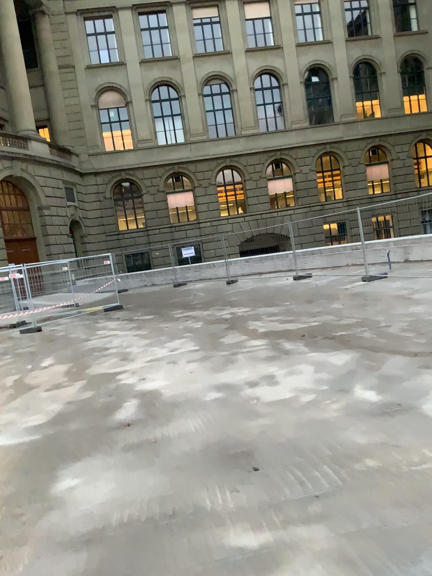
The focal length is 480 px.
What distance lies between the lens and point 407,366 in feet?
15.4

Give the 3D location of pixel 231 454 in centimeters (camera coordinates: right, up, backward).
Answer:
(12, -122, -337)

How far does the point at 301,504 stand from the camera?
2592 mm

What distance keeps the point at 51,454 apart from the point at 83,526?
1279mm

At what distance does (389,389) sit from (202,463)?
184 centimetres

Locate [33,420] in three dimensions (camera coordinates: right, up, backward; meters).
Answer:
(-1.78, -1.37, -4.70)

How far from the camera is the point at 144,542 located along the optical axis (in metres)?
2.45

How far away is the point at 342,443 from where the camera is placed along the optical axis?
3268 millimetres

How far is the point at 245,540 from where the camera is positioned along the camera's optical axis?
2.34 m

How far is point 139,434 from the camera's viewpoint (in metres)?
4.01

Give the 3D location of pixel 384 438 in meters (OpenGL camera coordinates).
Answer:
(1.15, -1.06, -3.23)

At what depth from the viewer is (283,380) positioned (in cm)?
488

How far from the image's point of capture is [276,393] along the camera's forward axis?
450 cm

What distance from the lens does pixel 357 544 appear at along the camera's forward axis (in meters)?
2.18
